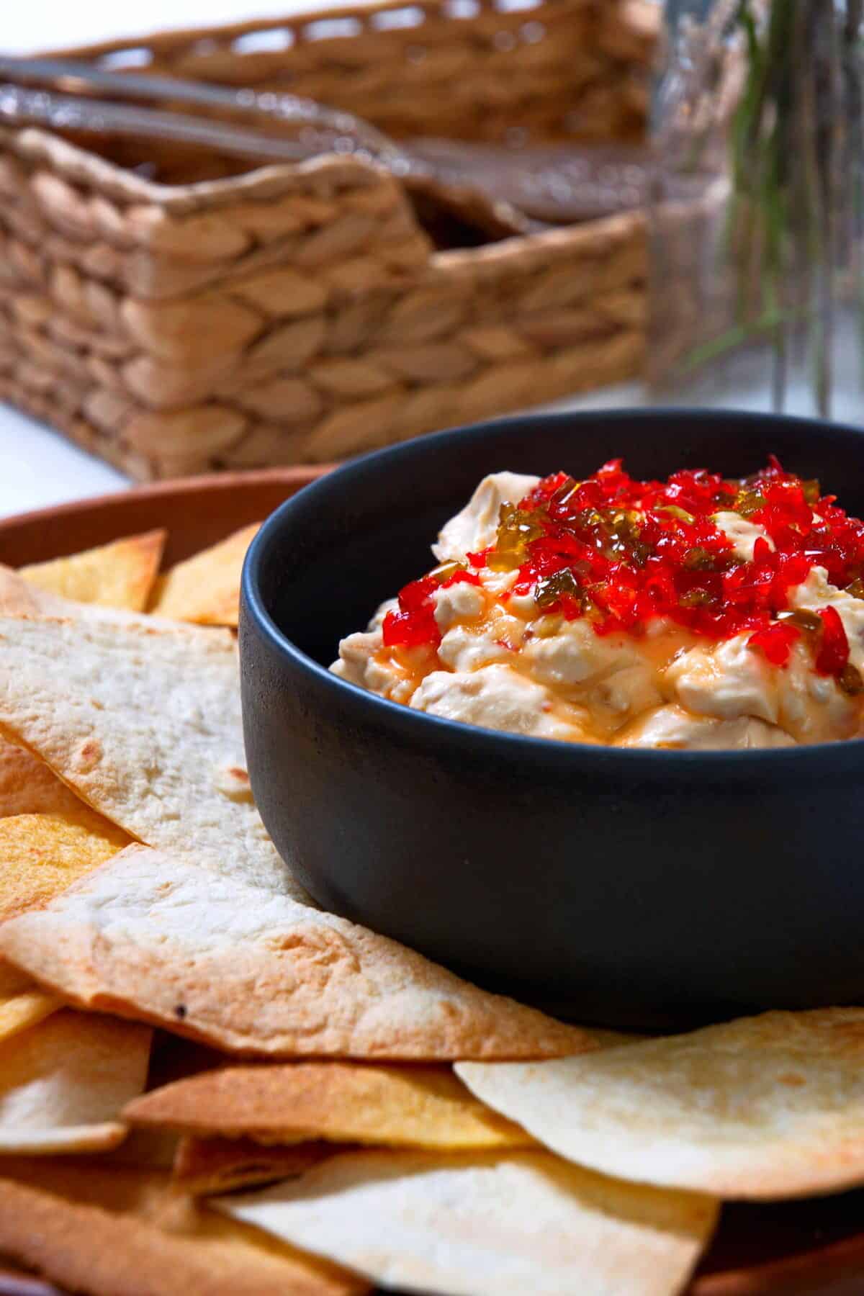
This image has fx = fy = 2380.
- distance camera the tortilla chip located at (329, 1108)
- about 17.6 inches
